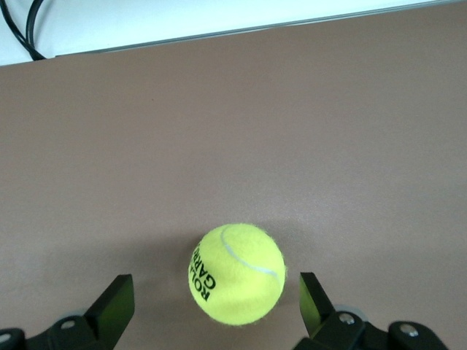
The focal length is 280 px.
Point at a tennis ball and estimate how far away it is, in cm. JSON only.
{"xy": [237, 267], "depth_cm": 17.9}
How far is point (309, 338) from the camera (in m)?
0.088
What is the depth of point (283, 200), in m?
0.241
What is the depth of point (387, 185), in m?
0.241
